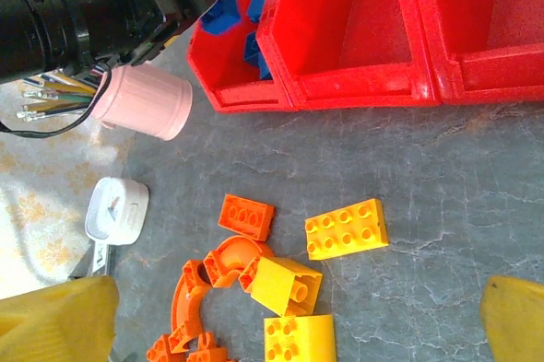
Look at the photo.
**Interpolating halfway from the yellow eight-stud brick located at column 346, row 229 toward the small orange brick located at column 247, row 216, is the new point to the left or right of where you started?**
Left.

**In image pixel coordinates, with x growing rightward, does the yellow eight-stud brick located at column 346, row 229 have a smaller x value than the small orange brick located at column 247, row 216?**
No.

